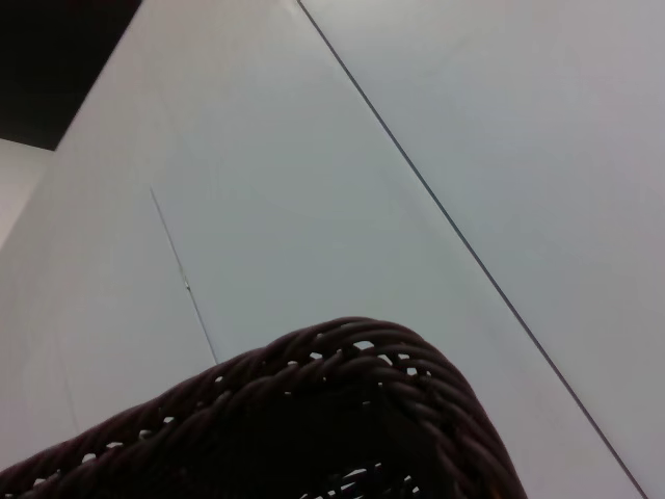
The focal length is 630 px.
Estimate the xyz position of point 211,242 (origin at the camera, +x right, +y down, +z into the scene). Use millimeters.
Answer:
(-170, -11, 836)

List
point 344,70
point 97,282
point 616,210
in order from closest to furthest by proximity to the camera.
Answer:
point 616,210, point 344,70, point 97,282

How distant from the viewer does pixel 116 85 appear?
110.4cm

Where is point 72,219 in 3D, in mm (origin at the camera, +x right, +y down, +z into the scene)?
(-468, -55, 1111)

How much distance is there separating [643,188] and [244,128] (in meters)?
0.501

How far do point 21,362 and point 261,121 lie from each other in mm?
668

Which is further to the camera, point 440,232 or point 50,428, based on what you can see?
point 50,428

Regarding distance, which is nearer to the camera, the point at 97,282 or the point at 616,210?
the point at 616,210

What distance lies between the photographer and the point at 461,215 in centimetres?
61.5

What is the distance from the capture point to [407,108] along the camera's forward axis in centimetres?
67.3

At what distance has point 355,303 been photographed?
670mm

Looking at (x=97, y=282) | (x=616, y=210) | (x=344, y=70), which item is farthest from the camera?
(x=97, y=282)

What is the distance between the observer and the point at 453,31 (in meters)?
0.652

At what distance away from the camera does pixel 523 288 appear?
22.29 inches

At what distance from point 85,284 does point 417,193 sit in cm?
63.6

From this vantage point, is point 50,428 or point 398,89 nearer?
point 398,89

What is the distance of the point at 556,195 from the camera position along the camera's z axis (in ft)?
1.845

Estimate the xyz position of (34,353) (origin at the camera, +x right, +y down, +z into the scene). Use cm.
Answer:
(-52.7, 17.8, 110.0)

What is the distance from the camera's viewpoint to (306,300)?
71.4 cm

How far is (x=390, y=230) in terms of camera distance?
2.159ft

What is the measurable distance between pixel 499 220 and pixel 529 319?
96mm

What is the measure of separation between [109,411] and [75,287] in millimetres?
240

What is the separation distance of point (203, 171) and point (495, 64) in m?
0.434
